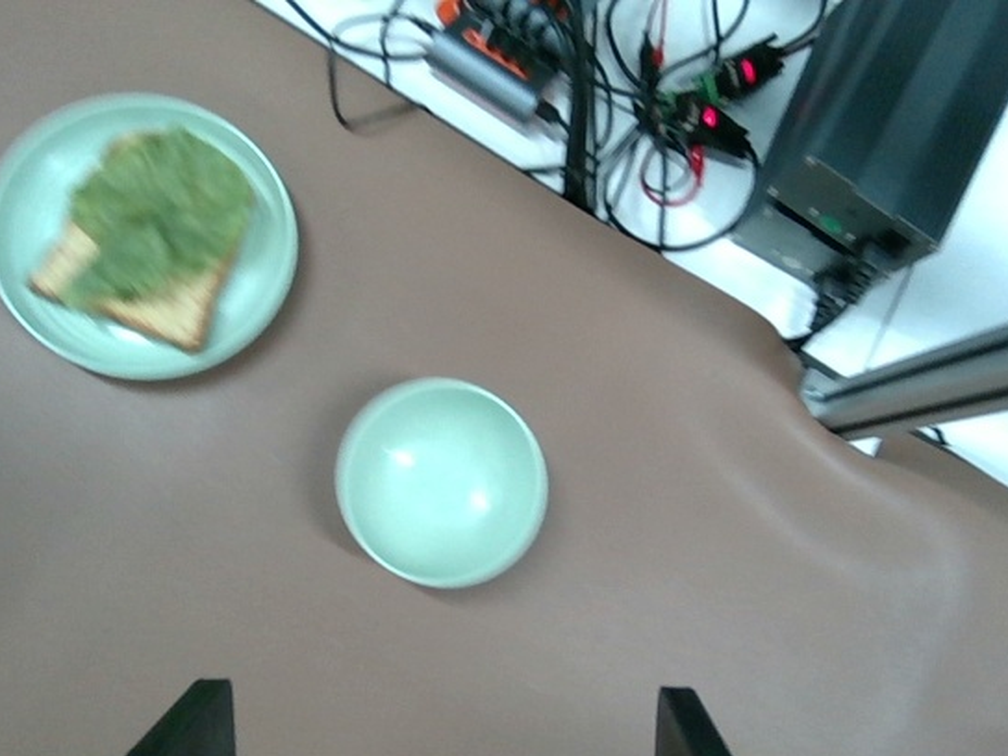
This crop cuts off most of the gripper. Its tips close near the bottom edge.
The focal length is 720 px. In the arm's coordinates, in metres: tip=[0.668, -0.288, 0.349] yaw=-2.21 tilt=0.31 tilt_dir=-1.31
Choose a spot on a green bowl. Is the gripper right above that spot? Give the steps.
Green bowl: pixel (441, 471)
Going straight down, the gripper lands at: (382, 616)
Error right in the picture ≈ 0.041 m
Error up in the picture ≈ 0.102 m
Picture right, in the arm's axes = (cos(yaw), sin(yaw)) = (cos(-2.21), sin(-2.21)) = (-0.597, -0.803)
Picture up, in the arm's axes = (-sin(yaw), cos(yaw)) = (0.803, -0.597)
Move = error right * picture right + error up * picture up = 0.041 * (-0.597, -0.803) + 0.102 * (0.803, -0.597) = (0.057, -0.094) m
Target = tip + move = (0.668, -0.288) + (0.057, -0.094) = (0.725, -0.382) m
Distance to move = sqrt(0.057^2 + (-0.094)^2) = 0.110 m
Lined up (within 0.02 m)? 0.110 >= 0.02, so no
